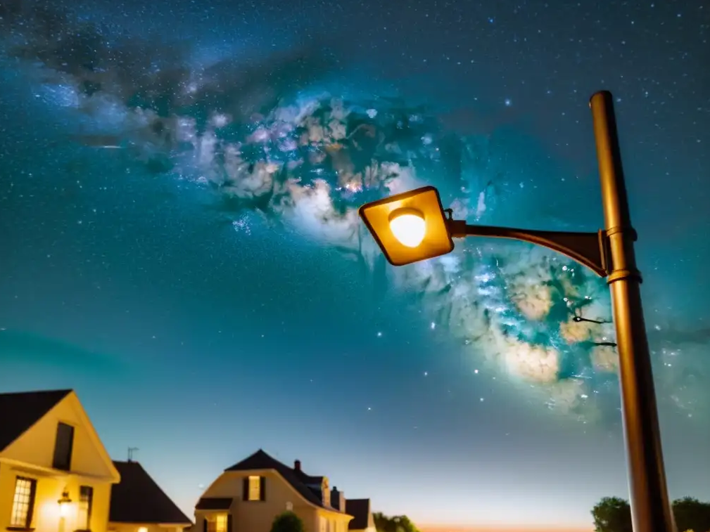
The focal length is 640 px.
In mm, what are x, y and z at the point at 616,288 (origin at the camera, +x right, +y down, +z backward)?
(1242, 107, -3021)

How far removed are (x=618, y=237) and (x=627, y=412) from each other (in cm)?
88

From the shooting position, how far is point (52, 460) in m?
25.9

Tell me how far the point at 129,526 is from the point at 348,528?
26.2 metres

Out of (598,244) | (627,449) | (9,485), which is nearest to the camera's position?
(627,449)

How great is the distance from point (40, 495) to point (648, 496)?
88.8ft

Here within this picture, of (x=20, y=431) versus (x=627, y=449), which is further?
(x=20, y=431)

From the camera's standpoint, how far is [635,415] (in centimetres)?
268

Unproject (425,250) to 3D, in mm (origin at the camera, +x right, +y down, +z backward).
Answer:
(424, -94, -3822)

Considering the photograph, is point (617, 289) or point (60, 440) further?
point (60, 440)

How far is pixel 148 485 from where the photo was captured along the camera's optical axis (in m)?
36.8

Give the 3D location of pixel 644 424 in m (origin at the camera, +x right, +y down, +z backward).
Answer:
(1.21, 0.66, -2.65)

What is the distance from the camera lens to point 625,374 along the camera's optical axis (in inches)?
109

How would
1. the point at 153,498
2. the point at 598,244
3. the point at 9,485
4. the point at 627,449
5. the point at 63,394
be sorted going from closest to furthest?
1. the point at 627,449
2. the point at 598,244
3. the point at 9,485
4. the point at 63,394
5. the point at 153,498

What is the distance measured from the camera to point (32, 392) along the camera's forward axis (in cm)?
2761

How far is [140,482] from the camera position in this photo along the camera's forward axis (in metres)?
36.9

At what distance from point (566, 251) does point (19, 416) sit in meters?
27.2

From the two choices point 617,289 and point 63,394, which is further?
point 63,394

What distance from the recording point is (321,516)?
145ft

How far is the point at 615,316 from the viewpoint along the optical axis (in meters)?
2.97

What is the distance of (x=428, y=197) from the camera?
347 centimetres

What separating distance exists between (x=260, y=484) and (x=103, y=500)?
47.8 feet

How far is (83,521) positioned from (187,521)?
863cm
